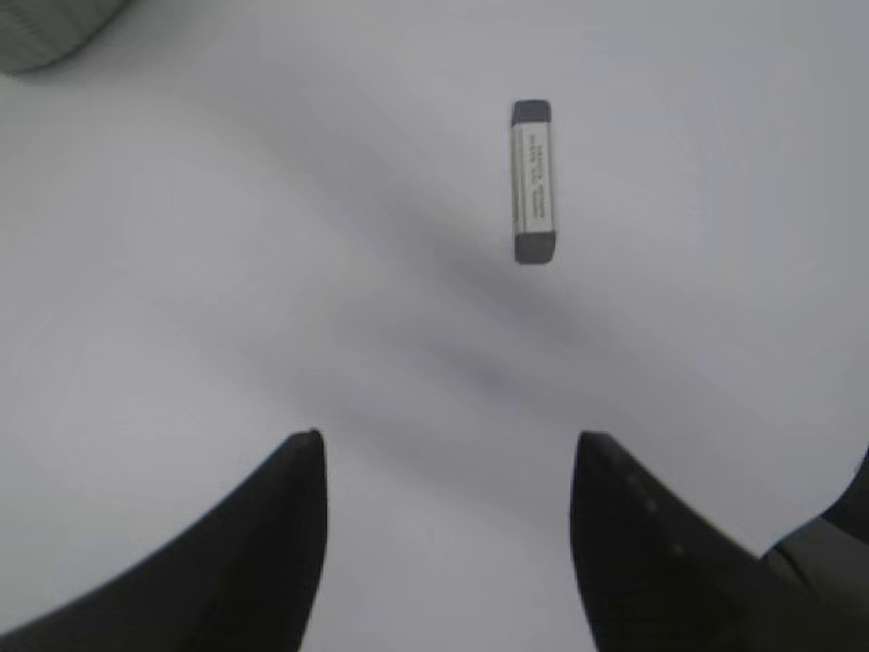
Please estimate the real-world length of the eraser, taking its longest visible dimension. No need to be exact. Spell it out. seven centimetres
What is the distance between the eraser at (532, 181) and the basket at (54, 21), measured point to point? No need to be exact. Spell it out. eighteen centimetres
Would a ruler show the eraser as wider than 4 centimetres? no
